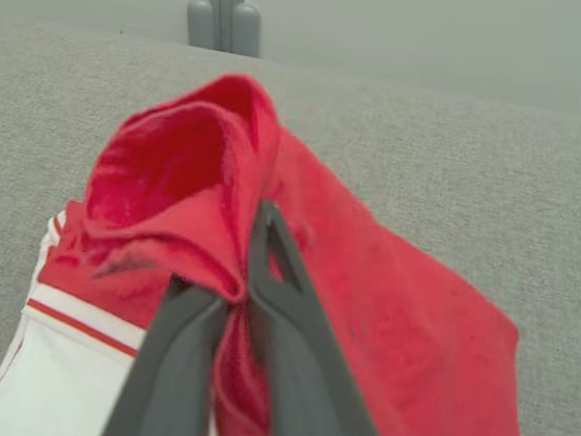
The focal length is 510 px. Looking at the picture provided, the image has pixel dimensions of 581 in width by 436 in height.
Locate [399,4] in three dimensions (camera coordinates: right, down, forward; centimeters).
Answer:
(13.9, -27.1, 65.5)

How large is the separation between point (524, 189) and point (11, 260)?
1.015 ft

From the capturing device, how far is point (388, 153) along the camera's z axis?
348 millimetres

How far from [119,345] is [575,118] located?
0.366 m

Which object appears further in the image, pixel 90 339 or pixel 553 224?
pixel 553 224

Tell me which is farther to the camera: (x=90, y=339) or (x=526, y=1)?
(x=526, y=1)

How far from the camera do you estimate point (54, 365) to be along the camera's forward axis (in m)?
0.222

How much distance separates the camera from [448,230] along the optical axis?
1.020ft

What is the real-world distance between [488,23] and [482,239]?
45.1 cm

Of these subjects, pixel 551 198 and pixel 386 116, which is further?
pixel 386 116

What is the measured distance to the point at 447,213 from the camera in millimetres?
320

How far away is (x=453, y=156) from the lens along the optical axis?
1.164 ft

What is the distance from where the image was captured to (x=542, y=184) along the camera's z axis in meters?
0.347

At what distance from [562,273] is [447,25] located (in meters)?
0.459

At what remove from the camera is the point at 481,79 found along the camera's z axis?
72.1 cm

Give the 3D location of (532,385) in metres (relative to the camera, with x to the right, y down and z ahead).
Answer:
(0.111, 0.077, 0.260)

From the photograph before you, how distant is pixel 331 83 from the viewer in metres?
0.398
